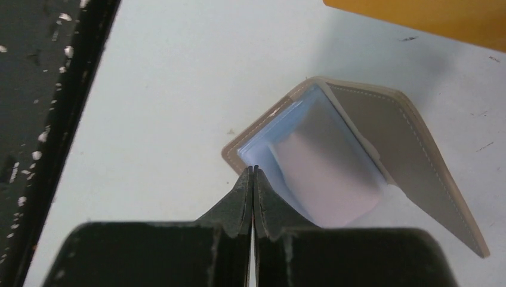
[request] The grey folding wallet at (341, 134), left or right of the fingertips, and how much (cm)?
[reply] I'd say 5.9 centimetres right.
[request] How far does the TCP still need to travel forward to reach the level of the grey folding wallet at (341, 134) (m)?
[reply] Roughly 0.030 metres.
